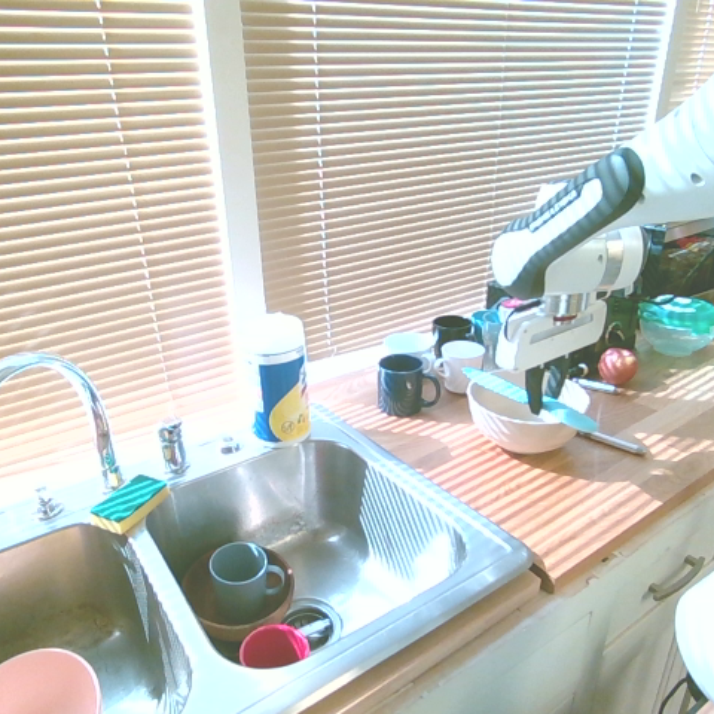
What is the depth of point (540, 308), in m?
0.822
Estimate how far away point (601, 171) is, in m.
0.547
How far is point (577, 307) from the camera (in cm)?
81.0
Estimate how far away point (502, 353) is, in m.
0.829
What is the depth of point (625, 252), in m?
0.685
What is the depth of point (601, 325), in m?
0.893
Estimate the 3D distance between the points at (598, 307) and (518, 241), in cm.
26.3
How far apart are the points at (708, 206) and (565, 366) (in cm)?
42.1
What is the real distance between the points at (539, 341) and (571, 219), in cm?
27.6
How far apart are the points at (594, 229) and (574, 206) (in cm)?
3.0
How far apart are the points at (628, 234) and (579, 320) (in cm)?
20.4
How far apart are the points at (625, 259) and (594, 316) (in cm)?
21.0
